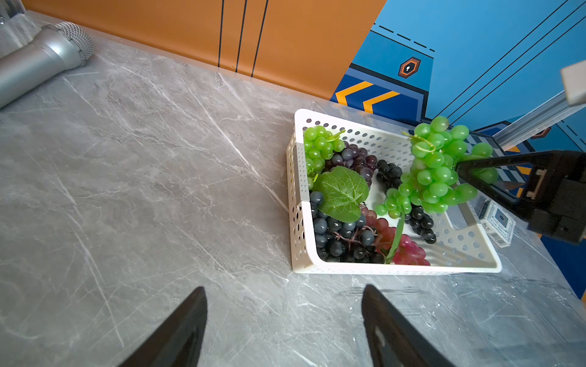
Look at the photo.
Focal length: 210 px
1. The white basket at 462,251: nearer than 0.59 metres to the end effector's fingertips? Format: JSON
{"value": true}
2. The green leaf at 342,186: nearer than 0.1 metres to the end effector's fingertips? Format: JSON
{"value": false}
